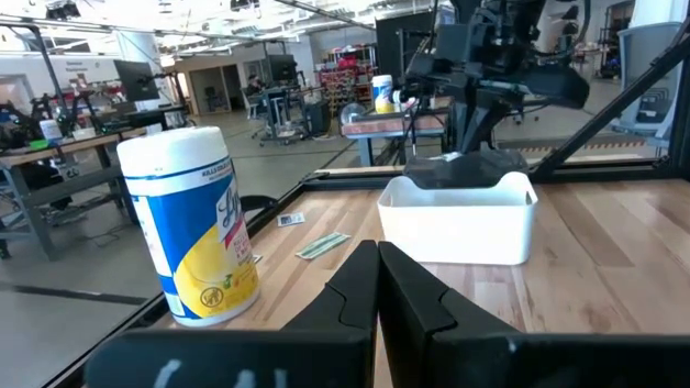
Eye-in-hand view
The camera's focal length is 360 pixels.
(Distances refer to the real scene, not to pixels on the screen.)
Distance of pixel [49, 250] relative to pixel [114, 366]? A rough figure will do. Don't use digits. Three thousand six hundred fifty-one millimetres.
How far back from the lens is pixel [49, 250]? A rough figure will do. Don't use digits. Two thousand eight hundred twenty-one millimetres.
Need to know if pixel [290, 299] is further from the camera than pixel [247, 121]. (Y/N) N.
